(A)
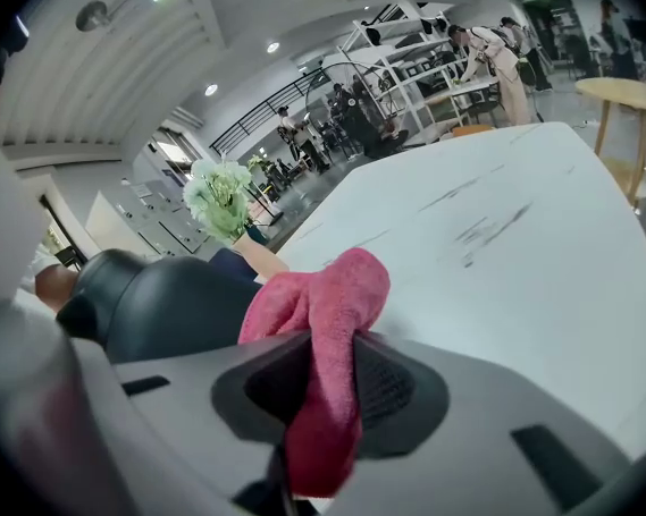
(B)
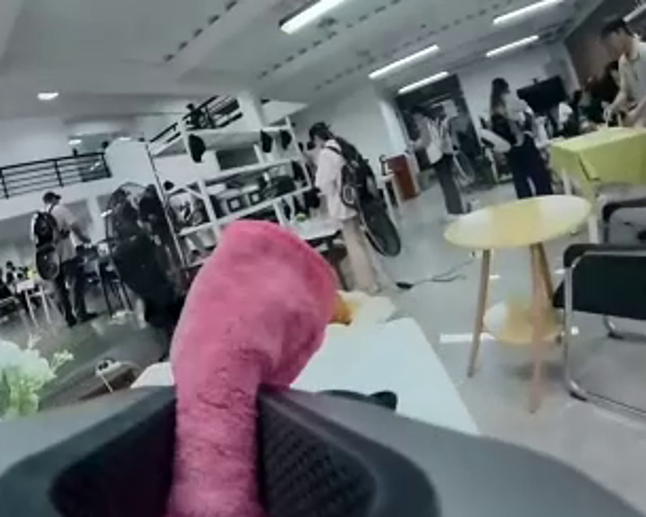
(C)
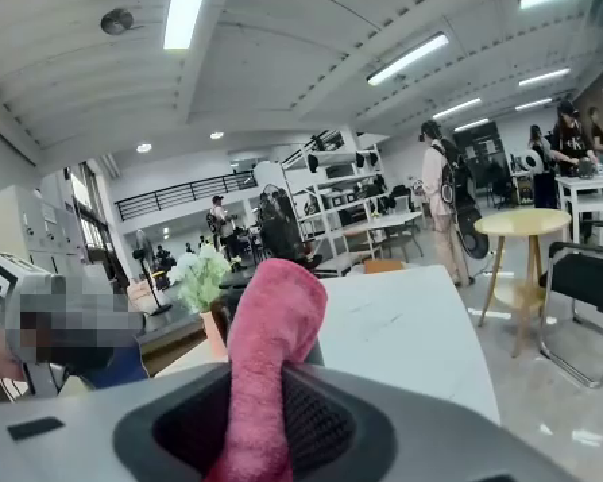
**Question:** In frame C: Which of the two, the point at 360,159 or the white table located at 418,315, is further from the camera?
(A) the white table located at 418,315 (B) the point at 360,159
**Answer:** B

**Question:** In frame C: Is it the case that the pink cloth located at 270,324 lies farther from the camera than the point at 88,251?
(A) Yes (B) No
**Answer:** B

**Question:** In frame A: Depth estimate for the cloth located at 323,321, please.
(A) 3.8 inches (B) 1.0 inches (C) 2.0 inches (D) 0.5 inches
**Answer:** A

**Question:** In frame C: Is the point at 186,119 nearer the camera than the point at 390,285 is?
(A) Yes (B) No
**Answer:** B

